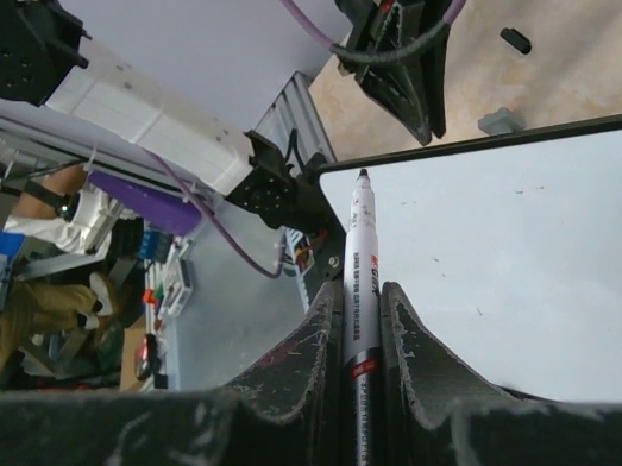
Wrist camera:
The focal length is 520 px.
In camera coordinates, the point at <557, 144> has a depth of 8.8 in.
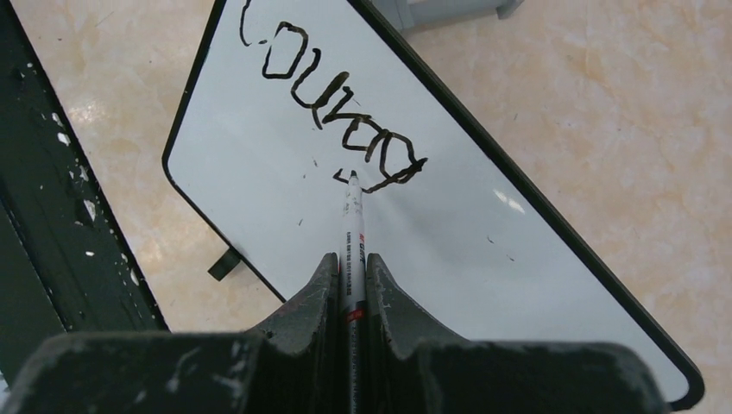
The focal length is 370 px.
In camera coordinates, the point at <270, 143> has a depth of 8.5 in.
